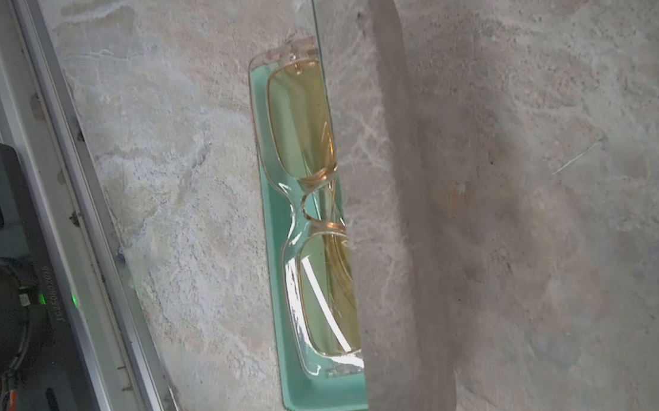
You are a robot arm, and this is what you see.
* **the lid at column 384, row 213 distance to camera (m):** 0.112
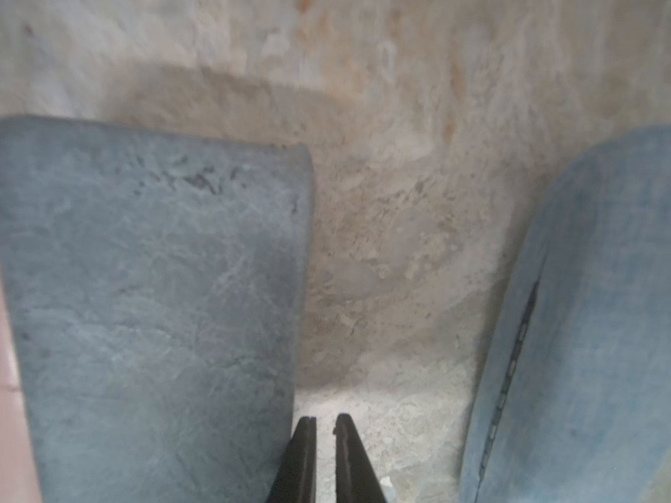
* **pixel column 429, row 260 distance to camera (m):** 0.107
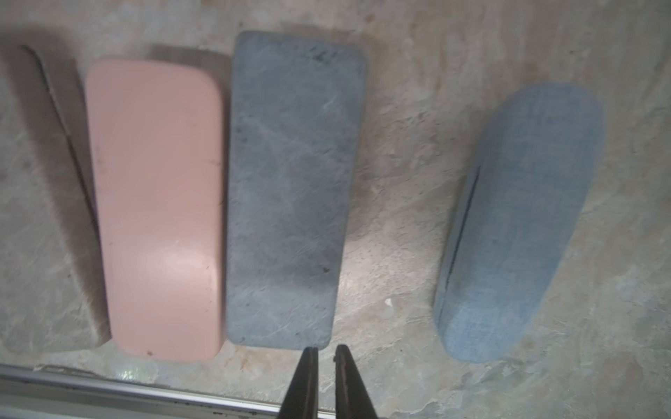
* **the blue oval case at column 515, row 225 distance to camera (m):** 0.130
